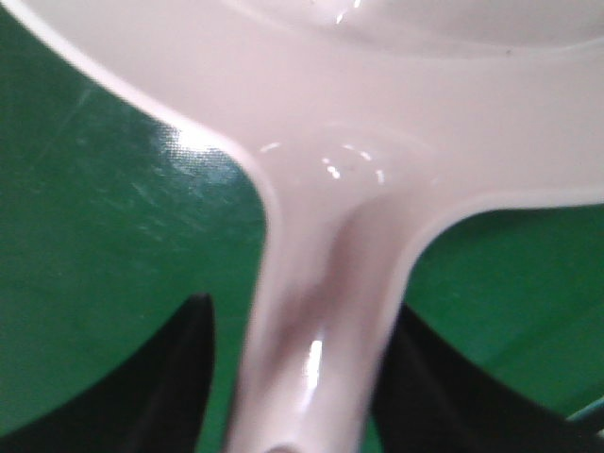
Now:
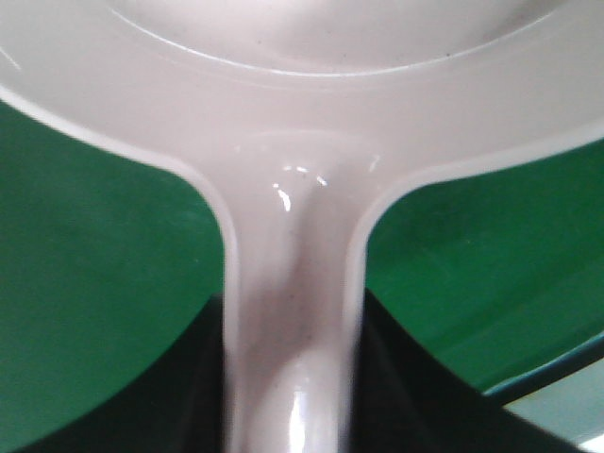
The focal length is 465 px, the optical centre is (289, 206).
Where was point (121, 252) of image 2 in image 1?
[57, 305]
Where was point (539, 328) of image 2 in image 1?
[536, 392]
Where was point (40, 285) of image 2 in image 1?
out of view
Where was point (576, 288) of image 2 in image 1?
[577, 347]
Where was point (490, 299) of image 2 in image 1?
[481, 360]
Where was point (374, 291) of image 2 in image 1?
hidden
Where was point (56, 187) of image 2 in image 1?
out of view
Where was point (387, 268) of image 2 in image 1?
hidden
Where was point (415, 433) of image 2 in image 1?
on the gripper
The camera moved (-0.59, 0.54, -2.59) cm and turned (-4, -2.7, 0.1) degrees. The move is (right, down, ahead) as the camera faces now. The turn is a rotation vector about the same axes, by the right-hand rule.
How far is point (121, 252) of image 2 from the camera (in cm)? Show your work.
In image 1: (57, 305)
Lens distortion: small
Without the rotation = (57, 305) rotated by (4, 2.7, -0.1) degrees = (86, 270)
Disparity in x = 86 - 121 = -35 px
Pixels from centre = 86 - 289 = -203 px
Depth = (focal length · move right - pixels from centre · move ahead) / disparity = (465 · (-0.59) - (-203) · (-2.59)) / (-35) = (-274.35 - 525.77) / (-35) = -800.12 / (-35) = 22.9 cm
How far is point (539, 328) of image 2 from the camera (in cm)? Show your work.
In image 1: (536, 392)
Lens distortion: small
Without the rotation = (536, 392) rotated by (4, 2.7, -0.1) degrees = (558, 359)
Disparity in y = 359 - 328 = 31 px
Pixels from centre = 359 - 206 = 153 px
Depth = (focal length · move down - pixels from centre · move ahead) / disparity = (465 · 0.54 - 153 · (-2.59)) / 31 = (251.1 - (-396.27)) / 31 = 647.37 / 31 = 20.9 cm
